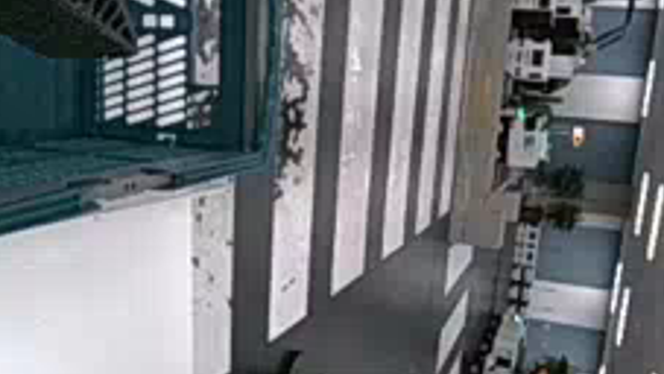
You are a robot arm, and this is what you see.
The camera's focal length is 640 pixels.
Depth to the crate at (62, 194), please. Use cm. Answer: 29.6 cm.
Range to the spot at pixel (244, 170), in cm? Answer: 44.5 cm.
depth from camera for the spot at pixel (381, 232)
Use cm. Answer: 418.2 cm.
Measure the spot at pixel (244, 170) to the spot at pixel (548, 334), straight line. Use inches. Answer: 586.7 in.
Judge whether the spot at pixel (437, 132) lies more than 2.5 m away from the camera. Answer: Yes.
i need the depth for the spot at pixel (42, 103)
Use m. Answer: 0.482 m.
